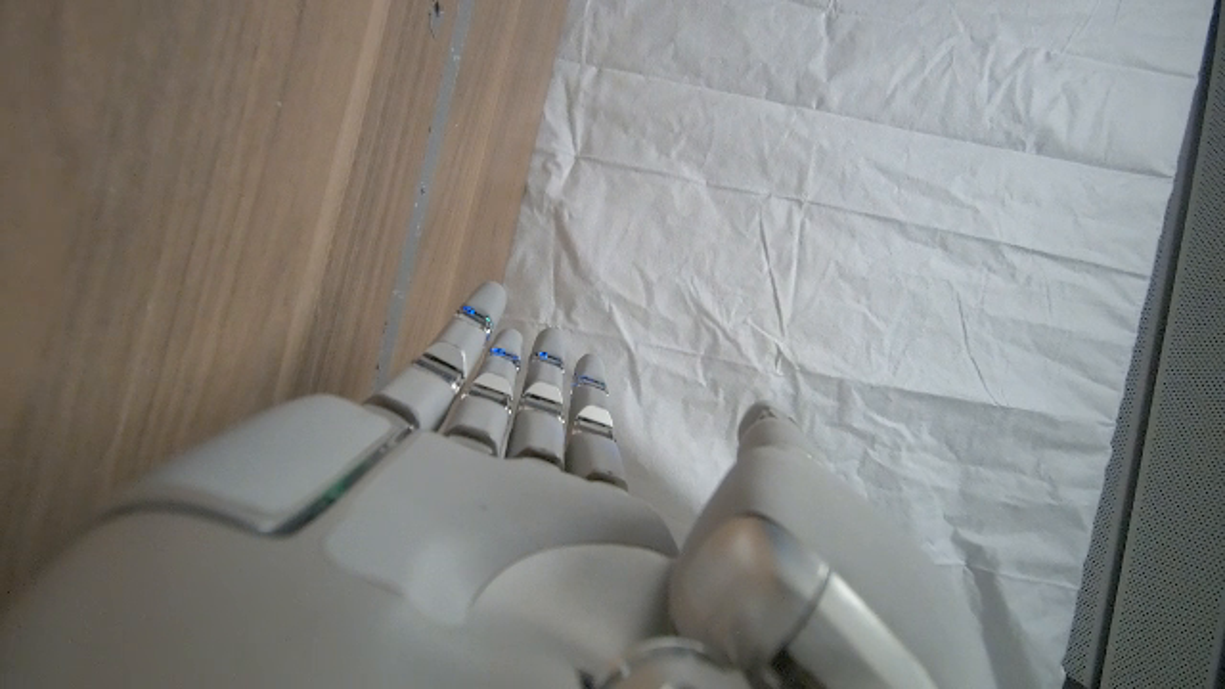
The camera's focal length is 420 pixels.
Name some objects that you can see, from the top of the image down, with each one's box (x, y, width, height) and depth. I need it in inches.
white wrinkled cloth: [507, 0, 705, 687]; 21.6 in
wooden panel: [394, 0, 173, 369]; 14.5 in

